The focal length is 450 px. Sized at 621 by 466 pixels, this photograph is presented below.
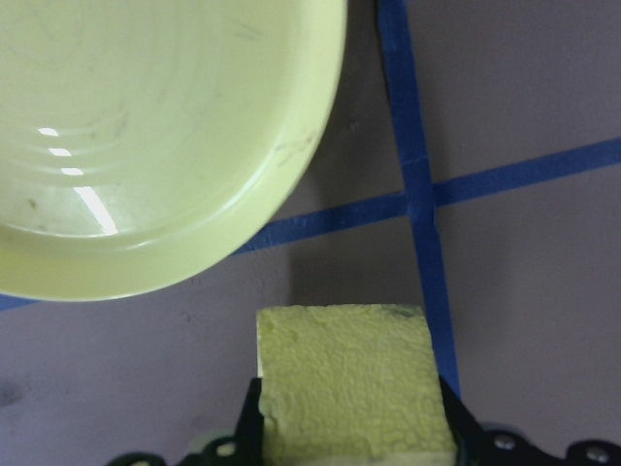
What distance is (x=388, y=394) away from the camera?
0.409 ft

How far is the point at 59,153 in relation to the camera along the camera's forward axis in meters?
0.157

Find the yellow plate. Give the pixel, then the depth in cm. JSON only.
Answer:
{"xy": [147, 127], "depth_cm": 15.3}

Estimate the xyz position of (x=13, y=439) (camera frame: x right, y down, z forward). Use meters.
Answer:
(-0.153, 0.105, 0.227)

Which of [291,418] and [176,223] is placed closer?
[291,418]

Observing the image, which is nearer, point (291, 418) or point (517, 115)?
point (291, 418)

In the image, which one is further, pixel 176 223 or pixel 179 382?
pixel 179 382

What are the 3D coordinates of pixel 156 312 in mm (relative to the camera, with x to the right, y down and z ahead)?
(-68, 34, 193)

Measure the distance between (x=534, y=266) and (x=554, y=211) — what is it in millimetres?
25

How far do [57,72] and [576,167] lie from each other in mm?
186

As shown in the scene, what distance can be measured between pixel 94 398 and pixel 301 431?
14.5 centimetres

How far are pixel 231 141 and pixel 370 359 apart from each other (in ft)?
0.279

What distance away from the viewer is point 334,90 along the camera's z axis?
135mm

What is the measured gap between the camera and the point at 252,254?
18.2 cm

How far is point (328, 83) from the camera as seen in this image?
0.445 feet

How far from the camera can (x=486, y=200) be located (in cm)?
17.4

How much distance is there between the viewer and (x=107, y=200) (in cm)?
16.3

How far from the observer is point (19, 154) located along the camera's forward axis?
0.156 metres
